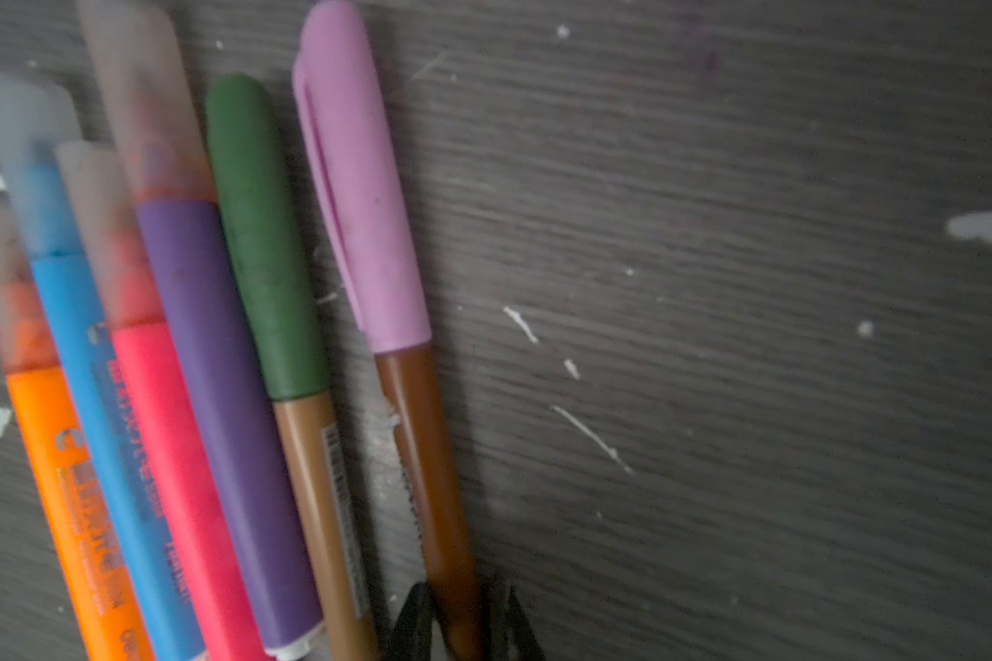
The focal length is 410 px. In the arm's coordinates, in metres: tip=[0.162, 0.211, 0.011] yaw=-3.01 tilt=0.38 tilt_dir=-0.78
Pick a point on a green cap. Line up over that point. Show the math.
Green cap: pixel (248, 160)
Spot straight below the gripper: (462, 602)
Error right in the image ≈ -0.041 m
Error up in the image ≈ 0.090 m
Image right, in the arm's axes = (cos(yaw), sin(yaw)) = (cos(-3.01), sin(-3.01)) = (-0.991, -0.131)
Image up, in the arm's axes = (-sin(yaw), cos(yaw)) = (0.131, -0.991)
Move = error right × image right + error up × image up = -0.041 × (-0.991, -0.131) + 0.090 × (0.131, -0.991) = (0.052, -0.084) m
Goal = tip + move = (0.162, 0.211) + (0.052, -0.084) = (0.214, 0.127) m
Length of the move = √(0.052² + (-0.084)²) = 0.099 m
Lined up already (within 0.02 m)? 0.099 ≥ 0.02, so no
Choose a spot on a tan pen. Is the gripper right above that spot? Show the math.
Tan pen: pixel (268, 260)
Spot straight below the gripper: (462, 602)
Error right in the image ≈ -0.038 m
Error up in the image ≈ 0.072 m
Image right, in the arm's axes = (cos(yaw), sin(yaw)) = (cos(-3.01), sin(-3.01)) = (-0.991, -0.131)
Image up, in the arm's axes = (-sin(yaw), cos(yaw)) = (0.131, -0.991)
Move = error right × image right + error up × image up = -0.038 × (-0.991, -0.131) + 0.072 × (0.131, -0.991) = (0.047, -0.066) m
Goal = tip + move = (0.162, 0.211) + (0.047, -0.066) = (0.209, 0.145) m
Length of the move = √(0.047² + (-0.066)²) = 0.081 m
Lined up (within 0.02 m)? 0.081 ≥ 0.02, so no
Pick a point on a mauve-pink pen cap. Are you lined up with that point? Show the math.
Mauve-pink pen cap: pixel (334, 74)
Spot straight below the gripper: (462, 602)
Error right in the image ≈ -0.022 m
Error up in the image ≈ 0.102 m
Image right, in the arm's axes = (cos(yaw), sin(yaw)) = (cos(-3.01), sin(-3.01)) = (-0.991, -0.131)
Image up, in the arm's axes = (-sin(yaw), cos(yaw)) = (0.131, -0.991)
Move = error right × image right + error up × image up = -0.022 × (-0.991, -0.131) + 0.102 × (0.131, -0.991) = (0.035, -0.098) m
Goal = tip + move = (0.162, 0.211) + (0.035, -0.098) = (0.197, 0.113) m
Length of the move = √(0.035² + (-0.098)²) = 0.104 m
Lined up (within 0.02 m)? 0.104 ≥ 0.02, so no
